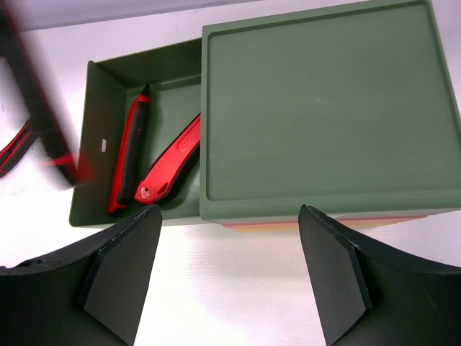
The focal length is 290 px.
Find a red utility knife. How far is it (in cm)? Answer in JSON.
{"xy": [155, 187], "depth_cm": 29.6}
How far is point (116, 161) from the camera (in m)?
0.327
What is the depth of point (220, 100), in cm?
25.0
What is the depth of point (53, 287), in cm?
6.2
